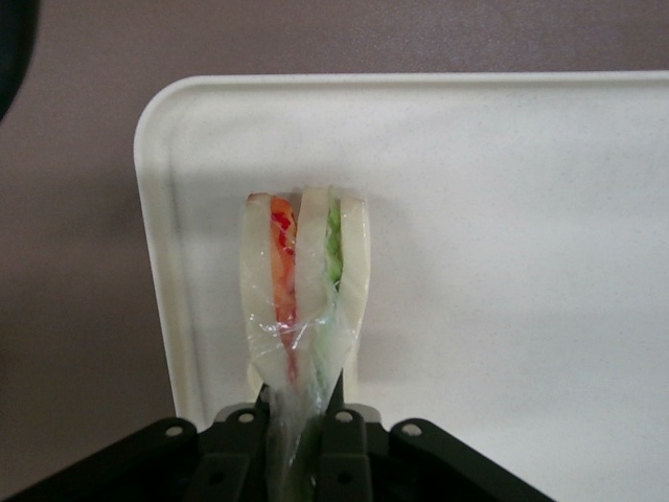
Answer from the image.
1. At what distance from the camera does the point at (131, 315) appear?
approx. 8.3 inches
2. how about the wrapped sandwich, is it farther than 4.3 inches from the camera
yes
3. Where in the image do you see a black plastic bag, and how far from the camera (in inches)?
I can't see the black plastic bag here.
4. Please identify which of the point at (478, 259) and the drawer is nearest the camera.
I don't see any drawer in this image.
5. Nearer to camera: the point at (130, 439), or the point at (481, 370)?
the point at (130, 439)
